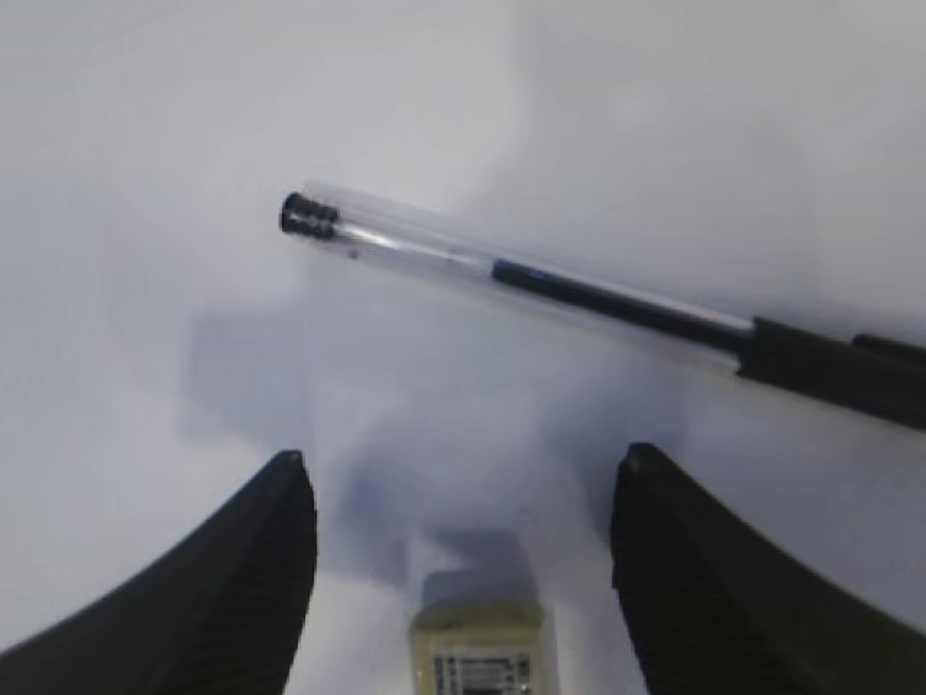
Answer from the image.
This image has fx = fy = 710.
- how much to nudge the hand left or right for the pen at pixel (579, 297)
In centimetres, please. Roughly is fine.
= 2 right
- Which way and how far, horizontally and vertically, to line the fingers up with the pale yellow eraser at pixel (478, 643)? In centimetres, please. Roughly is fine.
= 0 right, 2 down
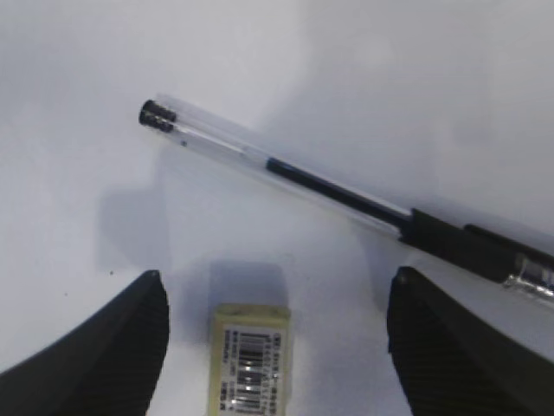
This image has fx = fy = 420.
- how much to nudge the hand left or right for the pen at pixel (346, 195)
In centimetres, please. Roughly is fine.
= 2 right
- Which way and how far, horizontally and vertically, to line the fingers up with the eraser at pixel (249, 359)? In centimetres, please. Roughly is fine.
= 1 left, 2 down
